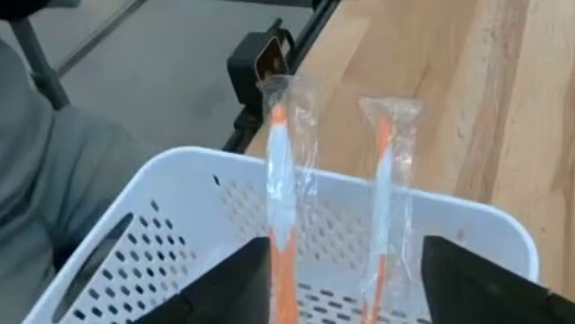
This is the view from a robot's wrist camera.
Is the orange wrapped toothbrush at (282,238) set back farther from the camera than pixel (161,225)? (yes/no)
no
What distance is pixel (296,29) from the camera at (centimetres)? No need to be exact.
Pixel (296,29) sits about 201 centimetres away.
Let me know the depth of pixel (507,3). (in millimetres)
It's about 429 millimetres away.
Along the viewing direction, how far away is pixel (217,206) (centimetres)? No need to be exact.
Approximately 27 centimetres.
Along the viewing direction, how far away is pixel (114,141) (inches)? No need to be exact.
29 inches from the camera.
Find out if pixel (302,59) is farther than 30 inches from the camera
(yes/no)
no
